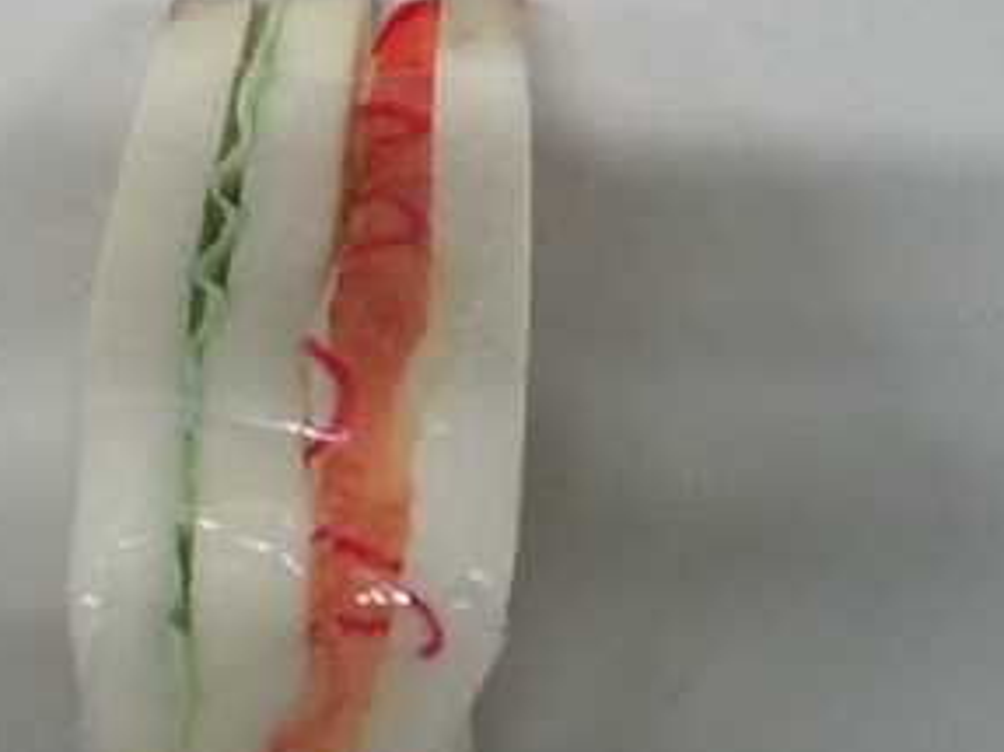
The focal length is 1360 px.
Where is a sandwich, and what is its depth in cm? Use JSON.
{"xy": [309, 501], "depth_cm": 13.3}
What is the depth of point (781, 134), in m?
0.20
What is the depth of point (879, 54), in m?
0.19
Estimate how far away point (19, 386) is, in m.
0.21
